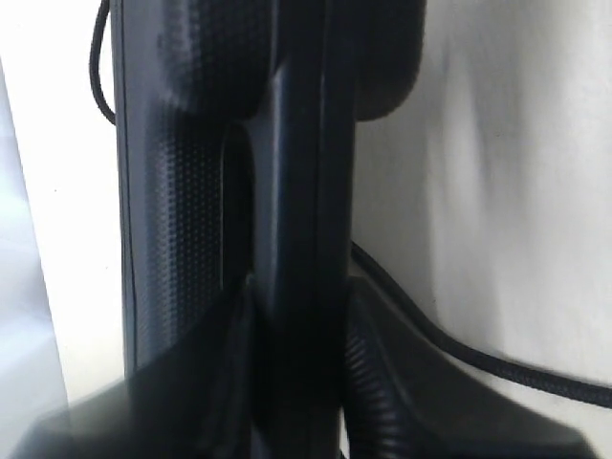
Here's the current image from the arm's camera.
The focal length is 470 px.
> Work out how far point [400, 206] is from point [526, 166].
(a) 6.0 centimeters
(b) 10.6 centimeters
a
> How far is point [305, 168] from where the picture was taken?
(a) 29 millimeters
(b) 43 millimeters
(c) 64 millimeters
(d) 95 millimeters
d
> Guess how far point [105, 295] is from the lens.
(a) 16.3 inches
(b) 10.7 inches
a
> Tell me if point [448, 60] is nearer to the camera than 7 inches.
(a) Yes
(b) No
b
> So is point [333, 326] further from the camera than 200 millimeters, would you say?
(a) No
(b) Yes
a
